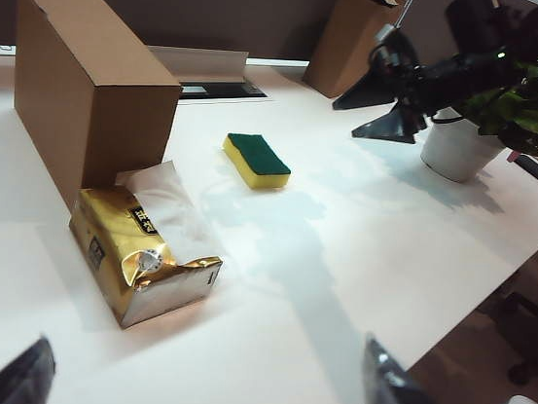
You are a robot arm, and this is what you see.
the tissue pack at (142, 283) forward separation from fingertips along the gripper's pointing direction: 9 in
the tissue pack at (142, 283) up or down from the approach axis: Down
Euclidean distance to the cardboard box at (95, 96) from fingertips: 14 in
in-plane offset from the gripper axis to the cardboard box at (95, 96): Left 5 in, then down 2 in
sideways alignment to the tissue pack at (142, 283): Left 3 in
